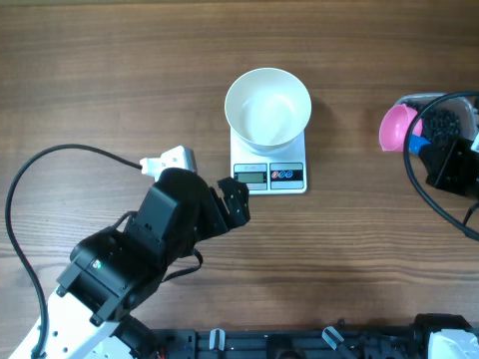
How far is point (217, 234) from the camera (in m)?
0.606
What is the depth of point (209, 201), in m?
0.595
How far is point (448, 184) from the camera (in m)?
0.549
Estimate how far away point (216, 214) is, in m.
0.597
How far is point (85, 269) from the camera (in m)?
0.452
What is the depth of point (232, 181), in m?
0.605
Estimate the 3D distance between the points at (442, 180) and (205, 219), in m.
0.300
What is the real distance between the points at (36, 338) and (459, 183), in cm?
49.0
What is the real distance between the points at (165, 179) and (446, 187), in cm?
33.3
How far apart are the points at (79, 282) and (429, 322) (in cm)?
51.2
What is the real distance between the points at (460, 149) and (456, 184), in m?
0.045
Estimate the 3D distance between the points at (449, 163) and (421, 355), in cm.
33.6
